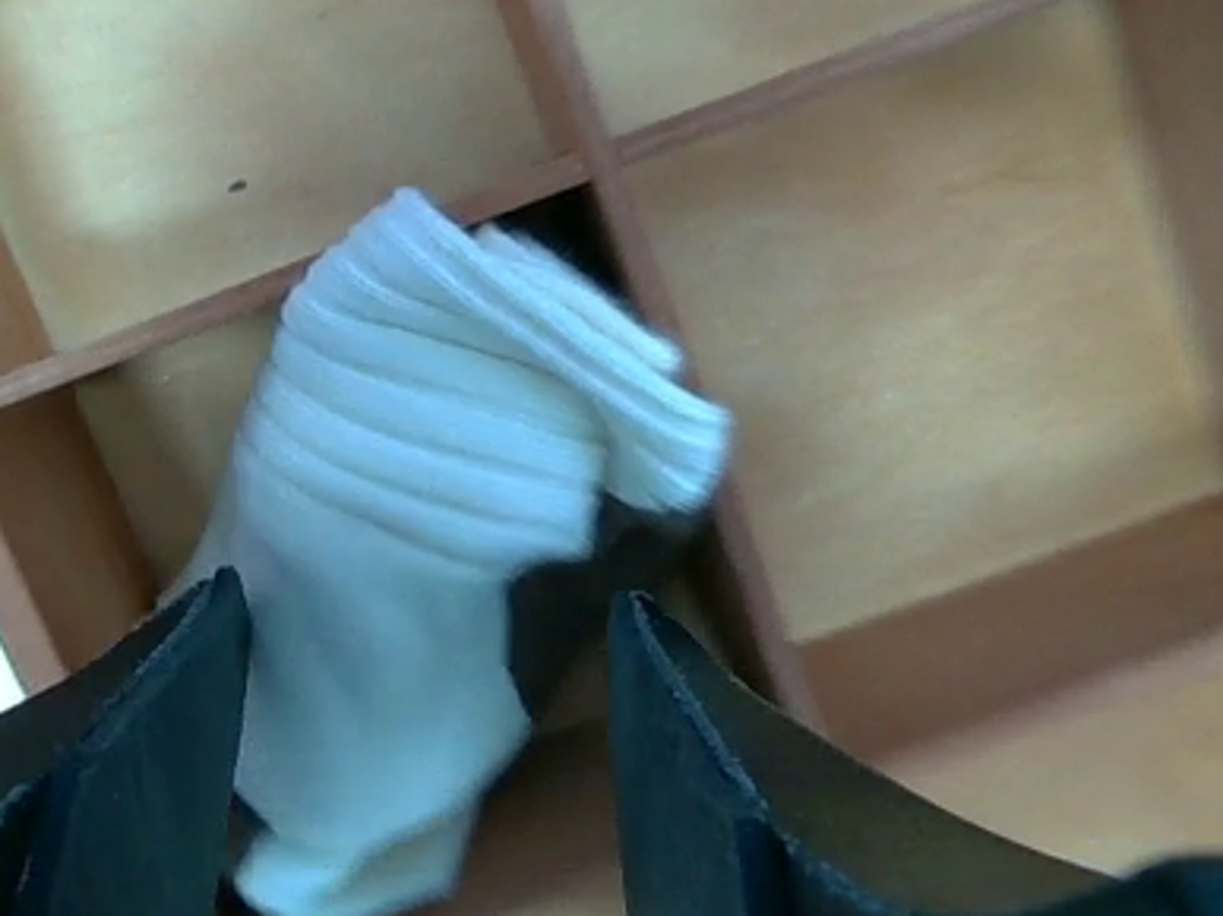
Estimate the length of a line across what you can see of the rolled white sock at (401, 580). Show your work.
Real size ~ 5.1 cm
Edge pixels: (231, 465), (558, 687)
Size in pixels = sqrt((558 - 231)**2 + (687 - 465)**2) = 395 px
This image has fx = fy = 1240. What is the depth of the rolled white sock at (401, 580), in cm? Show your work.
Distance from the camera = focal length * real size / size in pixels = 1240 * 5.1 / 395 = 16.0 cm
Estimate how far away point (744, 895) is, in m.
0.074
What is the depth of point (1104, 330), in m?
0.197
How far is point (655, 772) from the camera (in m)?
0.111
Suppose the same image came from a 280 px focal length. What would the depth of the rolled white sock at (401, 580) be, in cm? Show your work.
Distance from the camera = focal length * real size / size in pixels = 280 * 5.1 / 395 = 3.6 cm
